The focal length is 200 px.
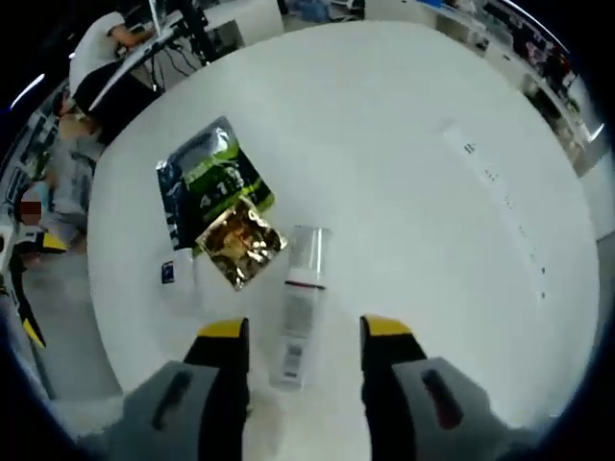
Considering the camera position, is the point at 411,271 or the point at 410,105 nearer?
the point at 411,271

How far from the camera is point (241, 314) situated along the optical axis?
15.2 centimetres

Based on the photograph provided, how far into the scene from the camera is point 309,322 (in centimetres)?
11.9

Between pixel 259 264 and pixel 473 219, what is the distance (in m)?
0.21

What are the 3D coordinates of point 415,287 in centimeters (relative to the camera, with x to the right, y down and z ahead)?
(9.0, 4.8, 14.2)

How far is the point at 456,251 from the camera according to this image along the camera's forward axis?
145 mm

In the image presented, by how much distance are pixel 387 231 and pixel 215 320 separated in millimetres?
168

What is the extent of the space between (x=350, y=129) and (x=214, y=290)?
0.21 m

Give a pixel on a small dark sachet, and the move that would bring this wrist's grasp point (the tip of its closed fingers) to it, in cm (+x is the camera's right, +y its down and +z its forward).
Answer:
(171,272), offset (-14.7, -1.2, 4.0)

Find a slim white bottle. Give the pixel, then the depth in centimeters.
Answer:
(301, 305), 12.3 centimeters

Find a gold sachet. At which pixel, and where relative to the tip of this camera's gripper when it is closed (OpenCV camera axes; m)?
(241,245), offset (-0.066, -0.041, 0.040)

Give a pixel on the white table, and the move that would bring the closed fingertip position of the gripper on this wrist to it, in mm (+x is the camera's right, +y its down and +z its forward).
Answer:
(413, 164), offset (97, -120, 46)

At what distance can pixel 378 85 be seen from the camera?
21.4 centimetres

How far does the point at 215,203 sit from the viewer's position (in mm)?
182

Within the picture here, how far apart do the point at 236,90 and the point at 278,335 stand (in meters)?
0.32

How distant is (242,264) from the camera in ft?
0.54

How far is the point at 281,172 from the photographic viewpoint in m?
0.19

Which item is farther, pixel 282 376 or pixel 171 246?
pixel 171 246

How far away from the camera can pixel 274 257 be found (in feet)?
0.54

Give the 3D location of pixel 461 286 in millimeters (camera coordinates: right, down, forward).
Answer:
(140, 52, 136)

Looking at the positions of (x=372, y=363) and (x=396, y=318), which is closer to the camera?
(x=372, y=363)
